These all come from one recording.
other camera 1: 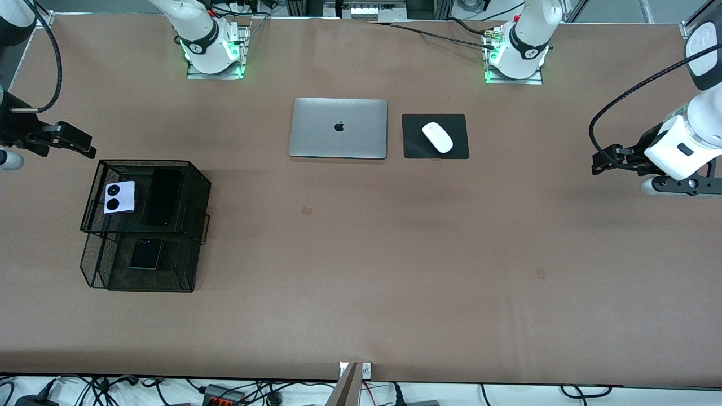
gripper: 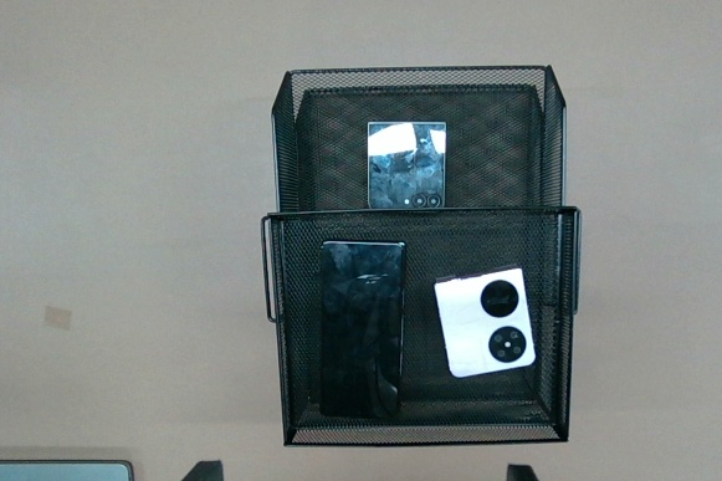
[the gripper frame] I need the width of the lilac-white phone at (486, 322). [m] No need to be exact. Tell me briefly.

0.07 m, roughly.

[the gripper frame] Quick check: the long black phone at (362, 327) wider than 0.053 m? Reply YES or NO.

YES

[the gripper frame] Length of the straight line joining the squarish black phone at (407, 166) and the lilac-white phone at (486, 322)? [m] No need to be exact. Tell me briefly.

0.21 m or so.

